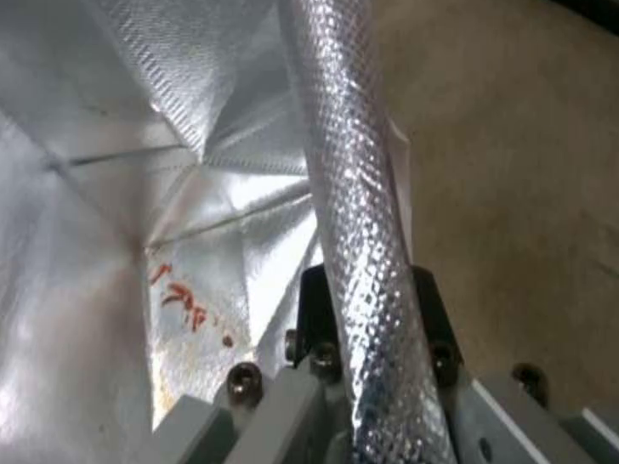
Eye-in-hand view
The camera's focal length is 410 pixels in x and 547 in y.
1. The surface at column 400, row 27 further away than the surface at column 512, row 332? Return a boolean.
True
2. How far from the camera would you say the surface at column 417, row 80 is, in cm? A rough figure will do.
93cm or so.
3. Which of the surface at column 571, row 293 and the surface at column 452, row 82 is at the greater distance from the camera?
The surface at column 452, row 82 is farther.
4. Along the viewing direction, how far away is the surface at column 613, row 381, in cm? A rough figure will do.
Maybe 48cm.
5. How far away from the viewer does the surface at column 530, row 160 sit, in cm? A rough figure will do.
71cm, roughly.
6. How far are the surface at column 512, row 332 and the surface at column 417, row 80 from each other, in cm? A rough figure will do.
Around 53cm, point to point.
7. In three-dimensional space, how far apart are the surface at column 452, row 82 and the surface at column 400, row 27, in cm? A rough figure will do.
Roughly 26cm in a straight line.
